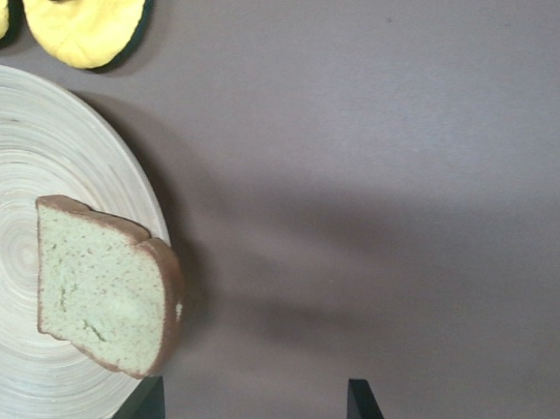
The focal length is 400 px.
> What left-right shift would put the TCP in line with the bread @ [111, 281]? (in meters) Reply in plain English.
Taken left-right from the claw, the bread @ [111, 281] is located 0.114 meters left.
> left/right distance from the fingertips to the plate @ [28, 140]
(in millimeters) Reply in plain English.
Laterally, the plate @ [28, 140] lies away from the gripper tips by 185 millimeters left.
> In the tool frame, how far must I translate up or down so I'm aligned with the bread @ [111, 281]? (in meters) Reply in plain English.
The up/down offset of the bread @ [111, 281] from the tool axis, in the tool frame, is 0.022 meters up.
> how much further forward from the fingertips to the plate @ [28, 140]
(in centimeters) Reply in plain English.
The approach depth from the fingertips to the plate @ [28, 140] is about 15.9 centimeters.
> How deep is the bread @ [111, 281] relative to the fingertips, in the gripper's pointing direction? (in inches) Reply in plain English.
The along-axis distance from the fingertips to the bread @ [111, 281] works out to 5.1 inches.
